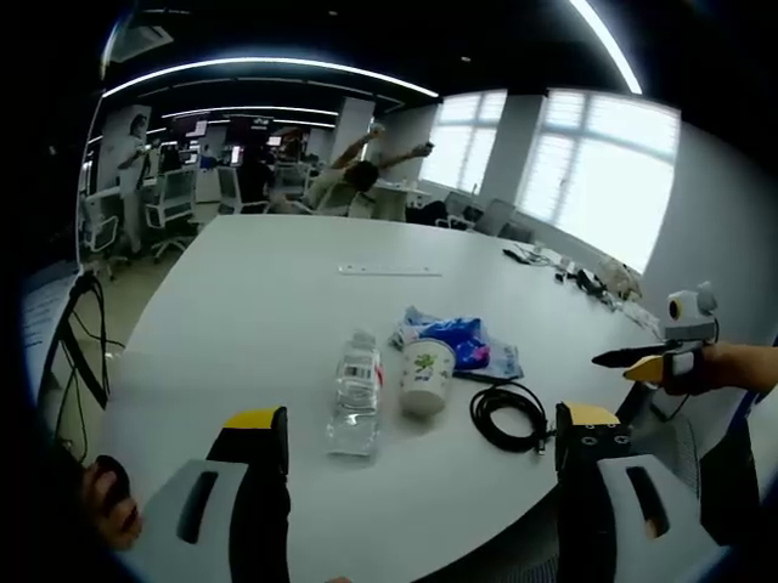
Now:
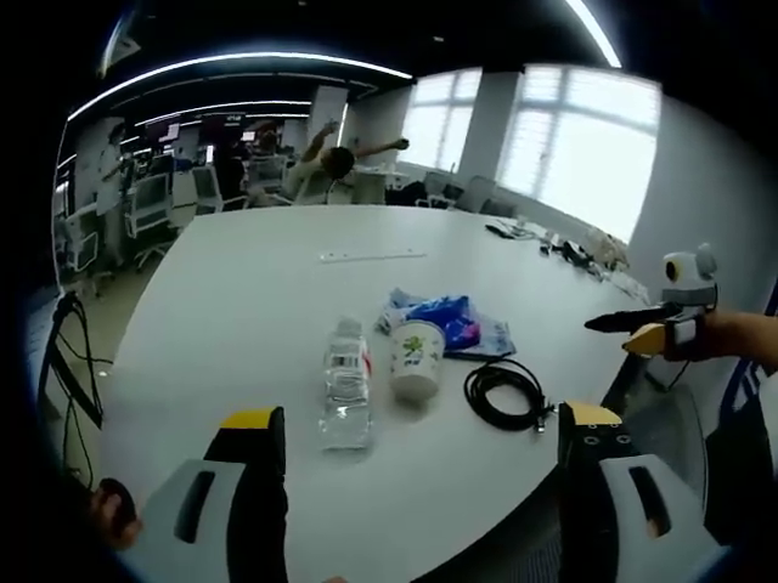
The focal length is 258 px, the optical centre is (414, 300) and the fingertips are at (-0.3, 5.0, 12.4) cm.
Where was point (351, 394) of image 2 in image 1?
[361, 403]
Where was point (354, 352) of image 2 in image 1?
[367, 364]
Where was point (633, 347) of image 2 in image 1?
[635, 376]
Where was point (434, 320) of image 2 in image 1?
[446, 339]
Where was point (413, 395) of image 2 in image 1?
[421, 410]
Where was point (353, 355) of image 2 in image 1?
[365, 366]
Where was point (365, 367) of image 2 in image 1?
[376, 379]
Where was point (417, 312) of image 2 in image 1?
[430, 331]
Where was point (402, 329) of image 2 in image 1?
[415, 346]
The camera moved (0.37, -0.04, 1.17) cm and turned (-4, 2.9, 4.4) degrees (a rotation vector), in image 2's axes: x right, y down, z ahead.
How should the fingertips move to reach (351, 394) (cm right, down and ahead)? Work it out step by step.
Same point in image 1: (361, 403)
Lens distortion: small
With the camera's turn undone = (361, 403) rotated by (4, -2.9, -4.4) degrees = (356, 388)
Disparity in y = 388 - 394 = -6 px, too small to triangulate
Depth by eye ~ 24.9 cm
Right of the camera ~ -6.5 cm
Down from the camera ~ 9.8 cm
Offset = (right, down, depth) - fingertips = (-6.5, 9.8, 24.9) - (-0.3, 5.0, 12.4) = (-6.2, 4.8, 12.5) cm
Between the fingers? no
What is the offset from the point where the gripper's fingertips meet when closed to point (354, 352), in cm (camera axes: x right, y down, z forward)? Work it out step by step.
Same point in image 1: (367, 364)
Lens distortion: small
With the camera's turn undone = (367, 364) rotated by (4, -2.9, -4.4) degrees = (359, 350)
Disparity in x = 359 - 354 = 5 px, too small to triangulate
Depth by eye ~ 27.2 cm
Right of the camera ~ -6.6 cm
Down from the camera ~ 5.8 cm
Offset = (right, down, depth) - fingertips = (-6.6, 5.8, 27.2) - (-0.3, 5.0, 12.4) = (-6.3, 0.8, 14.8) cm
Between the fingers? no
